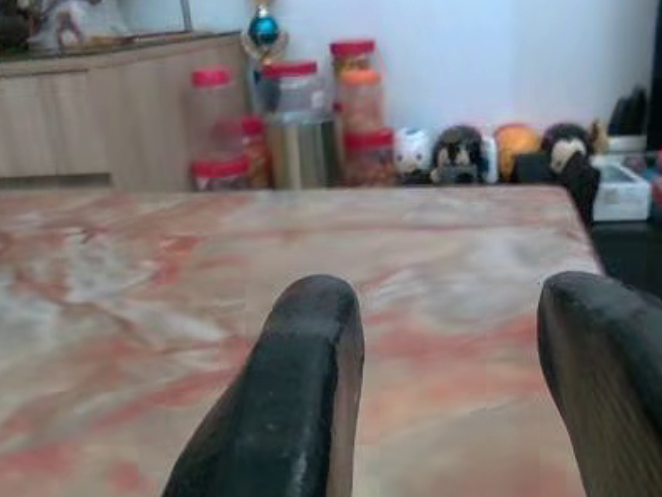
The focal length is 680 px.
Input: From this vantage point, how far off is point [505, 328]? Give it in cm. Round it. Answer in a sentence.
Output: From where the picture was taken, point [505, 328] is about 45 centimeters away.
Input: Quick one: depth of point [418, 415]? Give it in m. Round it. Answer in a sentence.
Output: From the viewpoint of this photo, point [418, 415] is 0.36 meters away.
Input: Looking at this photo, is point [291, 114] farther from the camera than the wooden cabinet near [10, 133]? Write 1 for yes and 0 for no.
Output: 1
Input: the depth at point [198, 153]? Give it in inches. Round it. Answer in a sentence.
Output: Measured from the camera, point [198, 153] is 50 inches away.
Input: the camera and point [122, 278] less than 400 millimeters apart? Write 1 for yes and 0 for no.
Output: 0
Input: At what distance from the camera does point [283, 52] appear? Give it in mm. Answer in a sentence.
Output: Measured from the camera, point [283, 52] is 1461 millimeters away.
